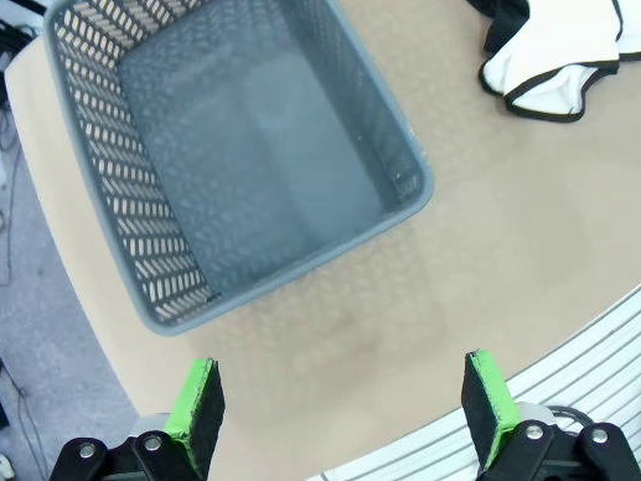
Q1. The point at (32, 394) is how far from the camera?
A1. 55 inches

Q2. If I'm looking through this camera, how far away is the point at (103, 241)?
A2. 17 inches

Q3. Checking: how far is the point at (234, 30) from my camera right now?
A3. 16 inches

